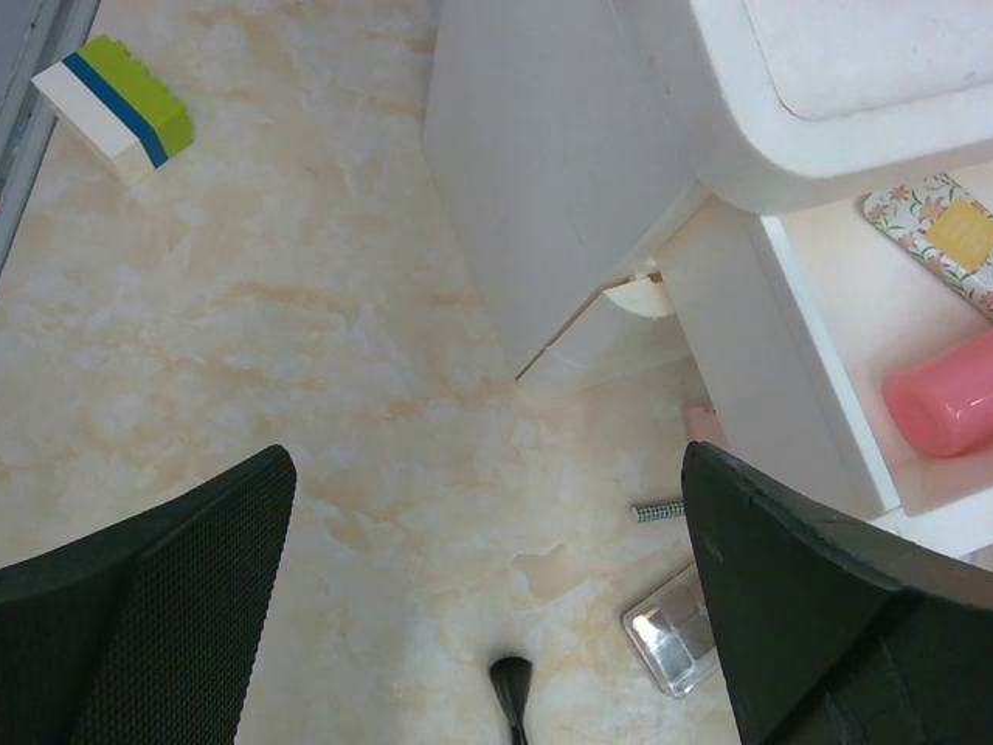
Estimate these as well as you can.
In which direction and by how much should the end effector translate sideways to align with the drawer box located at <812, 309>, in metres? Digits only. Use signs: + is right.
0.087
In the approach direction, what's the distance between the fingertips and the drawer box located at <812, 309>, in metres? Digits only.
0.048
